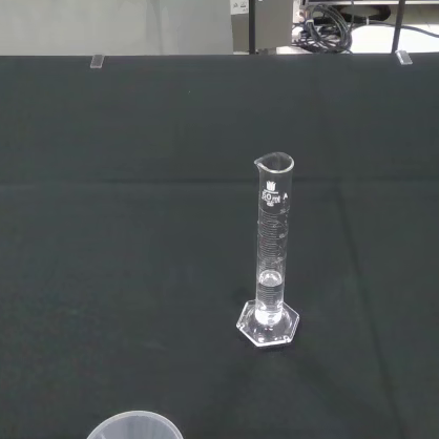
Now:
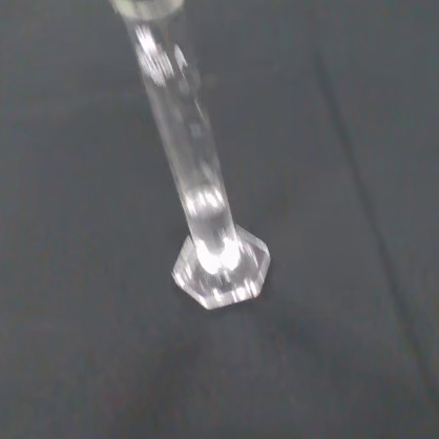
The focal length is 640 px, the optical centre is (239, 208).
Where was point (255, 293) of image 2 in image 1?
[288, 341]
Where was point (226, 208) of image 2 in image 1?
[282, 283]
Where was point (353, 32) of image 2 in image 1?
[365, 172]
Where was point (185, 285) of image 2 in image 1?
[243, 329]
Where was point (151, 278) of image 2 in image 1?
[219, 321]
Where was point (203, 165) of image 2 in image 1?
[278, 254]
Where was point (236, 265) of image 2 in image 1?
[278, 320]
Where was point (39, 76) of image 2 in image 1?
[136, 162]
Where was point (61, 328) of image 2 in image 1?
[158, 343]
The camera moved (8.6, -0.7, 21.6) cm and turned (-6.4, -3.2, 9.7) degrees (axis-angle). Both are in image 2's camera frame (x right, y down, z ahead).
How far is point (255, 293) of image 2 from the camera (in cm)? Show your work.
Match in image 1: (288, 341)
Lens distortion: small
Corrected for the turn = (288, 341) rotated by (6.4, 3.2, -9.7) degrees = (339, 256)
Shift in x = 339 - 255 = 84 px
Pixels from centre = 339 - 239 = 100 px
Depth = (focal length * move right - pixels from centre * move ahead) / shift = (640 * 8.6 - 100 * 21.6) / 84 = (5504 - 2160) / 84 = 3344 / 84 = 39.8 cm
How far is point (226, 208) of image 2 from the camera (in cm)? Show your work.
Match in image 1: (282, 283)
Lens distortion: small
Corrected for the turn = (282, 283) rotated by (6.4, 3.2, -9.7) degrees = (324, 200)
Shift in x = 324 - 226 = 98 px
Pixels from centre = 324 - 239 = 85 px
Depth = (focal length * move right - pixels from centre * move ahead) / shift = (640 * 8.6 - 85 * 21.6) / 98 = (5504 - 1836) / 98 = 3668 / 98 = 37.4 cm
